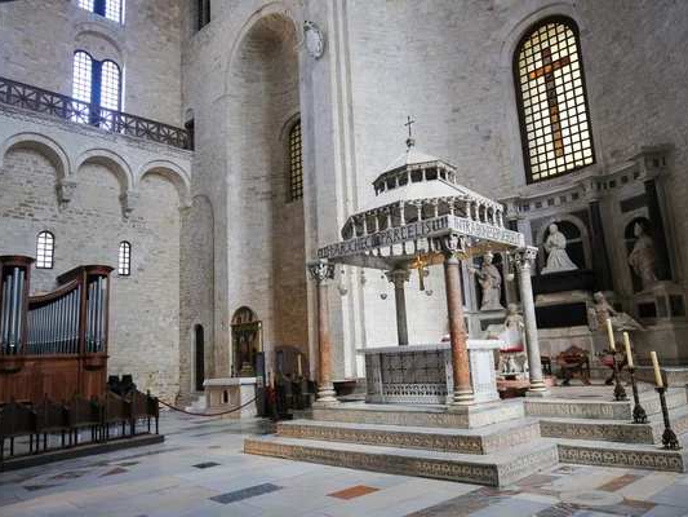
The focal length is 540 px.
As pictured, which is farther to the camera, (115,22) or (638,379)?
(115,22)

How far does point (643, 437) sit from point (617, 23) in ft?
30.9

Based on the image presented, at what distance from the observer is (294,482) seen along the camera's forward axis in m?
5.50

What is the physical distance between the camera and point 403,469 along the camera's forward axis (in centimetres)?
567

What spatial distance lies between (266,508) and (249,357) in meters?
11.1

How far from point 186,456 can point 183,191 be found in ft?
40.6

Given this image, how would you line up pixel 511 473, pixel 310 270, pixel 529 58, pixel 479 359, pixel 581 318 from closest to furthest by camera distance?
pixel 511 473, pixel 479 359, pixel 310 270, pixel 581 318, pixel 529 58

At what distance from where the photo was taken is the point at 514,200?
12582 millimetres

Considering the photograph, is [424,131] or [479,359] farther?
[424,131]

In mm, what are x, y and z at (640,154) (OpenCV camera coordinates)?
(5781, -2024, 10472)

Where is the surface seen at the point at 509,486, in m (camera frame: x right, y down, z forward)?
(1.50, 2.07, 4.88)

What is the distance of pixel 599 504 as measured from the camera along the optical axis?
4.15 m

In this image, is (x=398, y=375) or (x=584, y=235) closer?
(x=398, y=375)

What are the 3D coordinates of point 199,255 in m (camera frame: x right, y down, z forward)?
(-4.74, -0.11, 17.48)

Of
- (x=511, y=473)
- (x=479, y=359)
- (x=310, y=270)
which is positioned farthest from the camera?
(x=310, y=270)

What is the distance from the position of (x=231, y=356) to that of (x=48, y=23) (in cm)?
1197

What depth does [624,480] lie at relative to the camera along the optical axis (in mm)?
4846

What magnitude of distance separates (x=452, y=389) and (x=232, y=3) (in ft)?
51.6

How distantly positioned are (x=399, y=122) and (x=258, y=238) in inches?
230

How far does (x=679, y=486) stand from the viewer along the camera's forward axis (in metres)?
4.53

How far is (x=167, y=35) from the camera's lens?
782 inches

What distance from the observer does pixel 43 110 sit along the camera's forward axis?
15262 millimetres

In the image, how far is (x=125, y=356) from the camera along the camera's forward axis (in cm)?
1635
